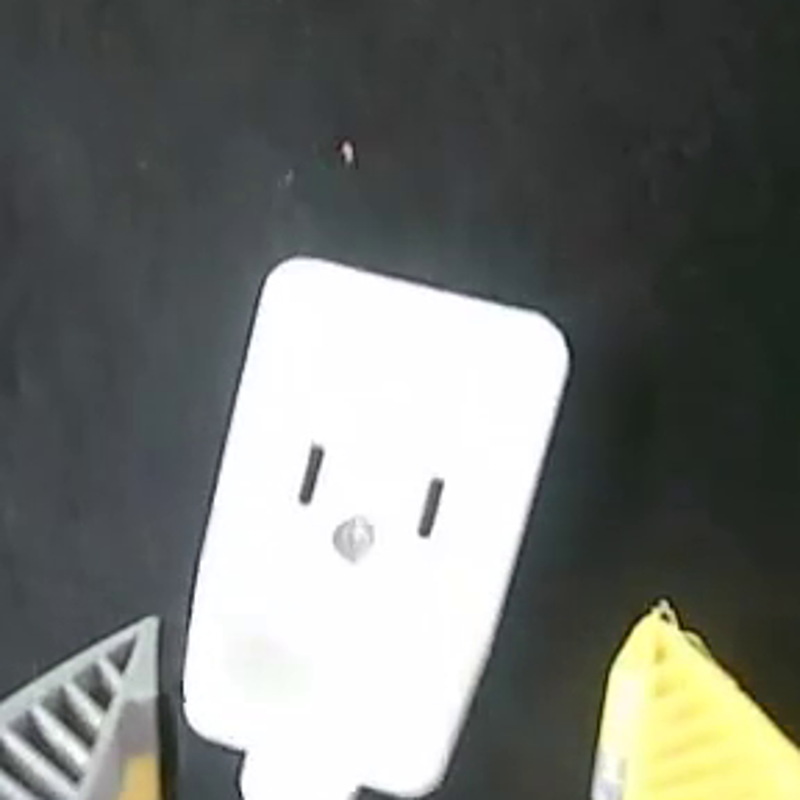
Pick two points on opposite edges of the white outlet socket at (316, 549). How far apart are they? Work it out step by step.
Real span ≈ 3.1 cm
Endpoints: (206, 522), (505, 596)
Apparent span = √((505 - 206)² + (596 - 522)²) = 308 px
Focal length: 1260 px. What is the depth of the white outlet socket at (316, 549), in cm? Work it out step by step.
Distance = focal length · real span / apparent span = 1260 · 3.1 / 308 = 12.7 cm
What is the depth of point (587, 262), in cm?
14.1
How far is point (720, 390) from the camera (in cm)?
13.9
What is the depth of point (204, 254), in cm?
14.8
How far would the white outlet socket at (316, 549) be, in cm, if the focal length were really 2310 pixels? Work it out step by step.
Distance = focal length · real span / apparent span = 2310 · 3.1 / 308 = 23.2 cm
